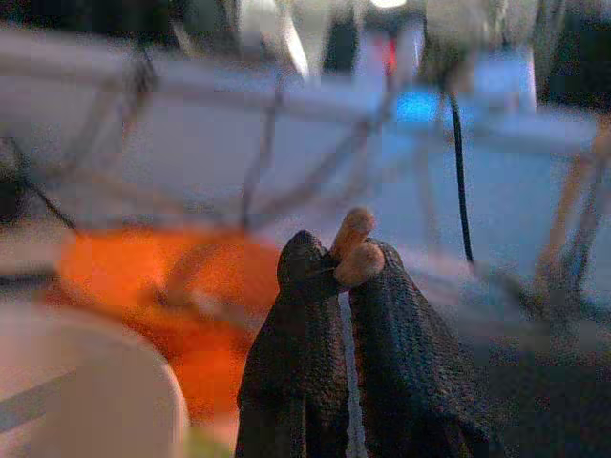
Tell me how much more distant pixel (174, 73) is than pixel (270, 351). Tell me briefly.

About 37.1 centimeters further away.

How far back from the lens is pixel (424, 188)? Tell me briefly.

44.2 centimeters.

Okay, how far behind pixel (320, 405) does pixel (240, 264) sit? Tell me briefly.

Looks like 30.8 centimeters.

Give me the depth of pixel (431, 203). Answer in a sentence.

The depth is 44.6 centimeters.

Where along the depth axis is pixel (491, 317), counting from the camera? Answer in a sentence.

I'd say 43.3 centimeters.

